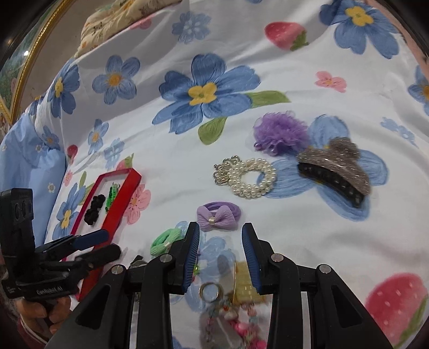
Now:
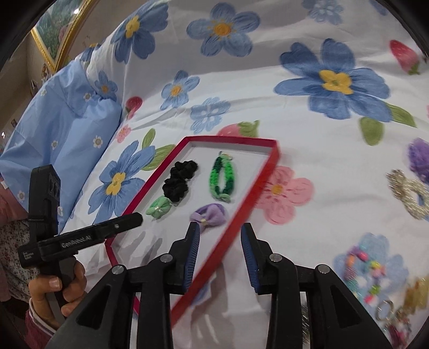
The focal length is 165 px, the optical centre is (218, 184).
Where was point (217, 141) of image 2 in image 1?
[115, 174]
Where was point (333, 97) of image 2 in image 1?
[190, 112]
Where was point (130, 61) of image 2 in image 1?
[62, 116]
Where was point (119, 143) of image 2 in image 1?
[66, 186]
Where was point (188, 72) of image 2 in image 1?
[101, 120]
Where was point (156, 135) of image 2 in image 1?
[87, 176]
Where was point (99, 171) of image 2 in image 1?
[56, 212]
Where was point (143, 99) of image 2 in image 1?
[78, 146]
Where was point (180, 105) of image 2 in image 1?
[98, 149]
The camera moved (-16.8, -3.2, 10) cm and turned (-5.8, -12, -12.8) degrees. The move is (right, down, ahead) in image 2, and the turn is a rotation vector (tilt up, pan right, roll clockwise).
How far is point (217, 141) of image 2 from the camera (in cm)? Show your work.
Same point in image 1: (115, 174)
Lens distortion: too large to triangulate
Depth ≈ 29.5 cm
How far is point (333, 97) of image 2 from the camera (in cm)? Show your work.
Same point in image 1: (190, 112)
Lens distortion: too large to triangulate
Depth ≈ 22.9 cm
